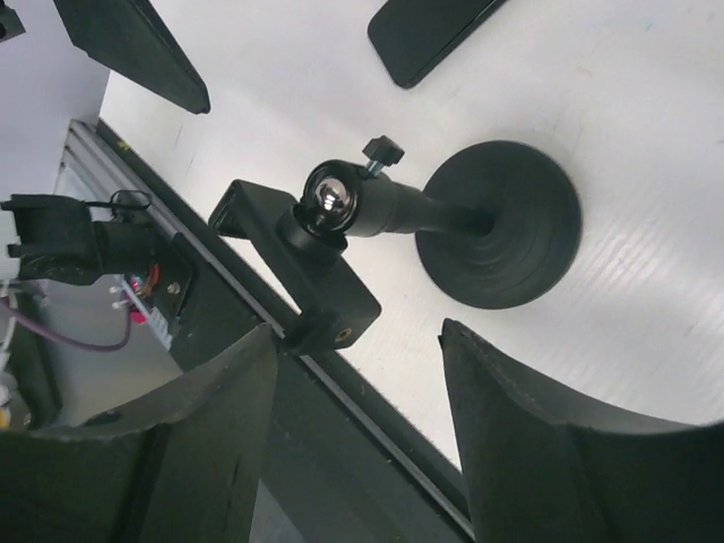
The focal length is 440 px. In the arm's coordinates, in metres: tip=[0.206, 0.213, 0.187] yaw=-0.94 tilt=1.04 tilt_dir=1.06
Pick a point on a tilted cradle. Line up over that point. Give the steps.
Tilted cradle: pixel (303, 272)
Going straight down, the gripper lands at: (510, 308)
Gap right in the image ≈ -0.014 m
Gap up in the image ≈ 0.019 m
Image right, in the arm's axes = (cos(yaw), sin(yaw)) = (cos(-0.94), sin(-0.94)) = (0.590, -0.808)
Image up, in the arm's axes = (-sin(yaw), cos(yaw)) = (0.808, 0.590)
Move = gap right * image right + gap up * image up = -0.014 * (0.590, -0.808) + 0.019 * (0.808, 0.590) = (0.007, 0.023) m
New position = tip + move = (0.206, 0.213) + (0.007, 0.023) = (0.213, 0.236) m
Distance to move = sqrt(0.007^2 + 0.023^2) = 0.024 m
Already lined up (within 0.02 m)? 0.024 >= 0.02, so no
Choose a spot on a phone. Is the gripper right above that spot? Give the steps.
Phone: pixel (436, 34)
Going straight down, the gripper lands at: (510, 308)
Gap right in the image ≈ -0.049 m
Gap up in the image ≈ 0.194 m
Image right, in the arm's axes = (cos(yaw), sin(yaw)) = (cos(-0.94), sin(-0.94)) = (0.590, -0.808)
Image up, in the arm's axes = (-sin(yaw), cos(yaw)) = (0.808, 0.590)
Move = gap right * image right + gap up * image up = -0.049 * (0.590, -0.808) + 0.194 * (0.808, 0.590) = (0.128, 0.154) m
New position = tip + move = (0.206, 0.213) + (0.128, 0.154) = (0.334, 0.367) m
Distance to move = sqrt(0.128^2 + 0.154^2) = 0.200 m
Lined up (within 0.02 m)? 0.200 >= 0.02, so no
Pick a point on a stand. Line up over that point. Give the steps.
Stand: pixel (500, 226)
Going straight down, the gripper lands at: (510, 308)
Gap right in the image ≈ -0.005 m
Gap up in the image ≈ 0.053 m
Image right, in the arm's axes = (cos(yaw), sin(yaw)) = (cos(-0.94), sin(-0.94)) = (0.590, -0.808)
Image up, in the arm's axes = (-sin(yaw), cos(yaw)) = (0.808, 0.590)
Move = gap right * image right + gap up * image up = -0.005 * (0.590, -0.808) + 0.053 * (0.808, 0.590) = (0.040, 0.035) m
New position = tip + move = (0.206, 0.213) + (0.040, 0.035) = (0.246, 0.248) m
Distance to move = sqrt(0.040^2 + 0.035^2) = 0.053 m
Already lined up (within 0.02 m)? 0.053 >= 0.02, so no
